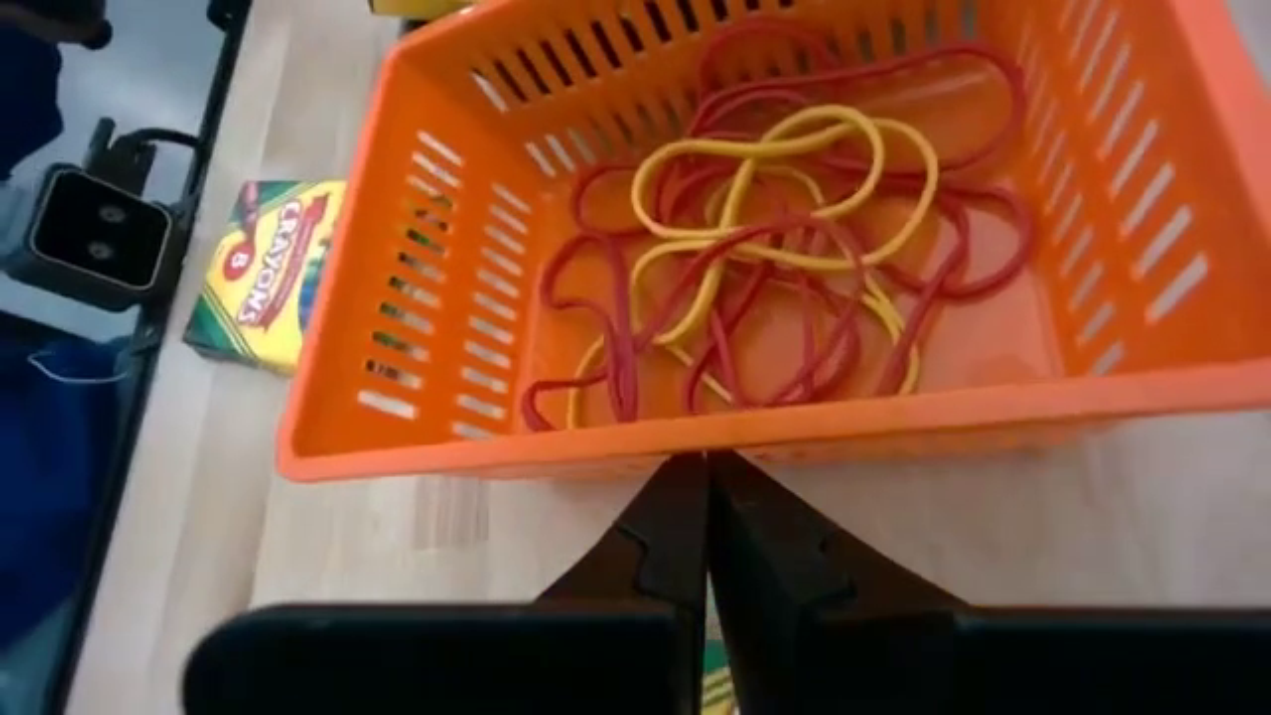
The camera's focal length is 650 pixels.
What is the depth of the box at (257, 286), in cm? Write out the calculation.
Physical size ≈ 7.3 cm
Endpoints: (237, 360), (287, 182)
Size in pixels = √((287 − 237)² + (360 − 182)²) = 185 px
Depth = focal length × physical size ÷ size in pixels = 650 × 7.3 ÷ 185 = 25.6 cm
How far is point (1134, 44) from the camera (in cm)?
9.5
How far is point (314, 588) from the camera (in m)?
0.195
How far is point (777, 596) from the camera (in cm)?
6.5
